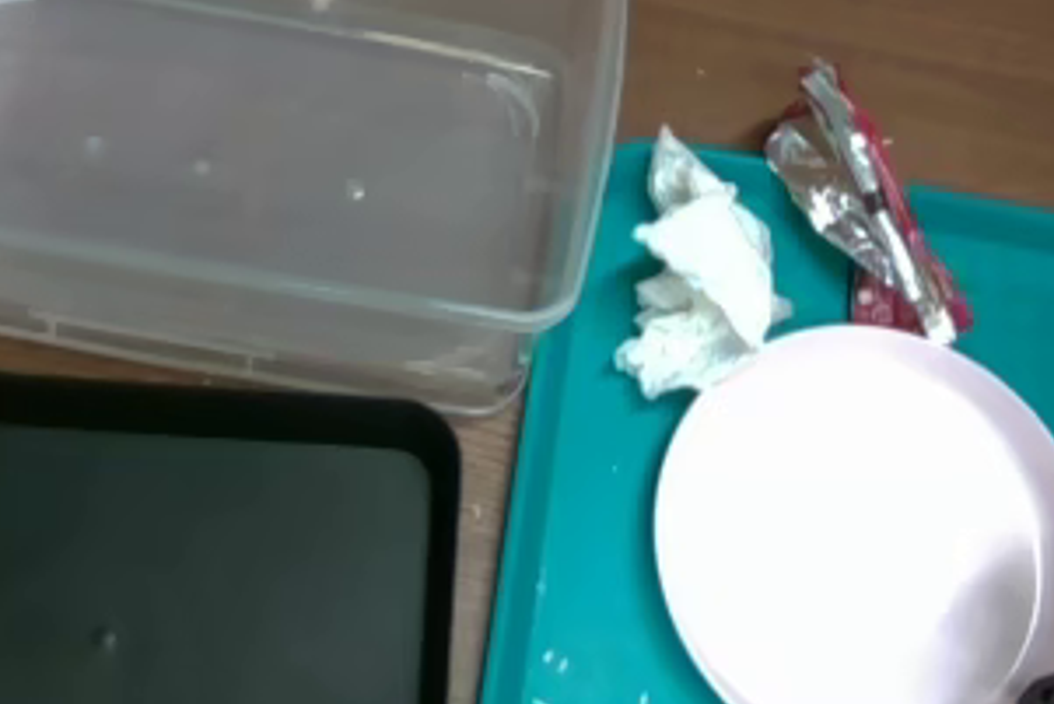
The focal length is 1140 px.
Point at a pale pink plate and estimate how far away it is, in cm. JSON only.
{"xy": [873, 530], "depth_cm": 48.1}
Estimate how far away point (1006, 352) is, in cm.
51.7
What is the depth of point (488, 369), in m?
0.464
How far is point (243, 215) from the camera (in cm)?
50.5
